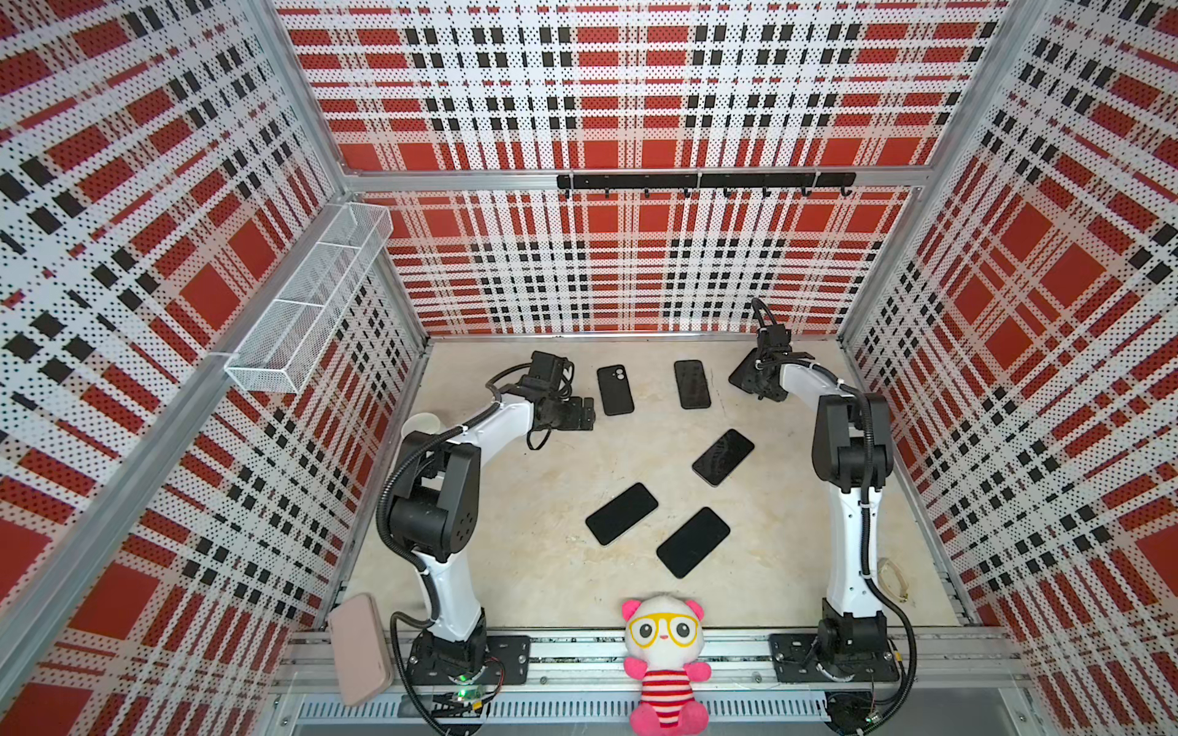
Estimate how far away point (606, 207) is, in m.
0.984
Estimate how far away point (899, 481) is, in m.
0.994
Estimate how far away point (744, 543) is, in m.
0.883
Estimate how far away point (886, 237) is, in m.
1.041
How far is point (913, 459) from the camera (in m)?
1.010
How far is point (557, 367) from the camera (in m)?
0.805
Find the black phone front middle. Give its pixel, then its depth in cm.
(636, 502), 93.0 cm
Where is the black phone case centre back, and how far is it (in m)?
(617, 397), 1.100 m
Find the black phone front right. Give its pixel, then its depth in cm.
(704, 530), 89.5 cm
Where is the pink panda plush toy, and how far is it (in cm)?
(664, 636), 70.2 cm
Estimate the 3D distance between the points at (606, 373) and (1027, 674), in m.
0.956
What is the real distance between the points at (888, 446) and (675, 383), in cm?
55.7
